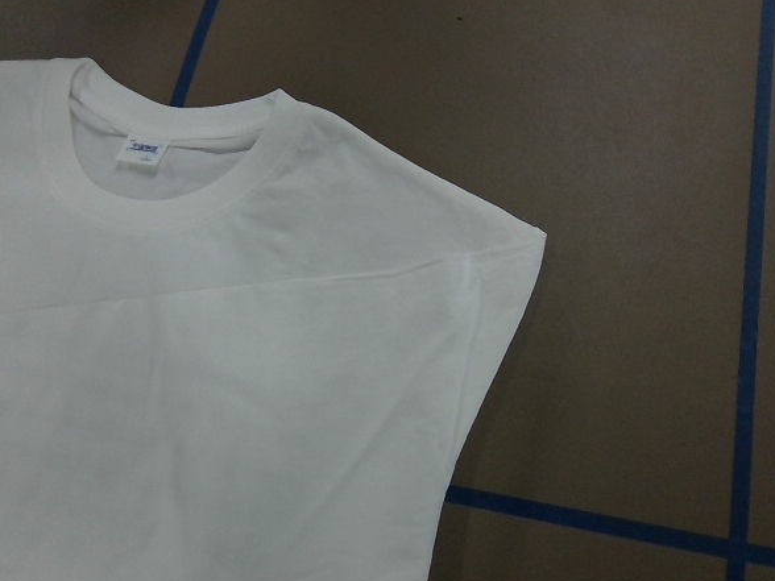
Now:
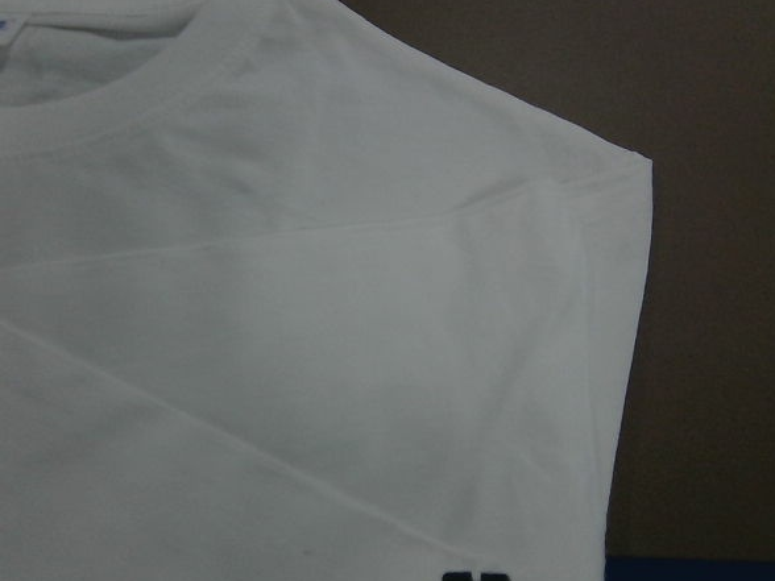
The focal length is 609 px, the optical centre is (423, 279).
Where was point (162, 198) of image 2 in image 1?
[232, 256]
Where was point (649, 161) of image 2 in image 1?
[544, 235]
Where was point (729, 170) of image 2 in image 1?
[608, 242]
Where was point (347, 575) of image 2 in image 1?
[302, 470]
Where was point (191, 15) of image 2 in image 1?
[257, 135]
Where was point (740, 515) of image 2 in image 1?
[543, 475]
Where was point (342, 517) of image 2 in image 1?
[304, 441]
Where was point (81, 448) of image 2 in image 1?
[184, 391]
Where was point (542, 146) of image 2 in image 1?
[467, 224]
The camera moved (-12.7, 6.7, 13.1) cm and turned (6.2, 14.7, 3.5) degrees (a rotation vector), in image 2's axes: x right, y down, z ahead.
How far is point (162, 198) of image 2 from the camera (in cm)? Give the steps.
Match in image 1: (232, 256)
Lens distortion: small
With the camera's turn undone = (232, 256) rotated by (-6.2, -14.7, -3.5) degrees = (41, 342)
Parallax in y = 342 - 198 = 144 px
Pixels from centre = 342 - 279 = 63 px
Depth = (focal length × move down - pixels from centre × move ahead) / parallax = (609 × 6.7 - 63 × 13.1) / 144 = (4080.3 - 825.3) / 144 = 3255 / 144 = 22.6 cm
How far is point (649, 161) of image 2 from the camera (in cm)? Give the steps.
Match in image 1: (544, 235)
Lens distortion: small
With the camera's turn undone = (544, 235) rotated by (-6.2, -14.7, -3.5) degrees = (385, 299)
Parallax in x = 385 - 649 = -264 px
Pixels from centre = 385 - 423 = -38 px
Depth = (focal length × move right - pixels from centre × move ahead) / parallax = (609 × (-12.7) - (-38) × 13.1) / (-264) = (-7734.3 - (-497.8)) / (-264) = -7236.5 / (-264) = 27.4 cm
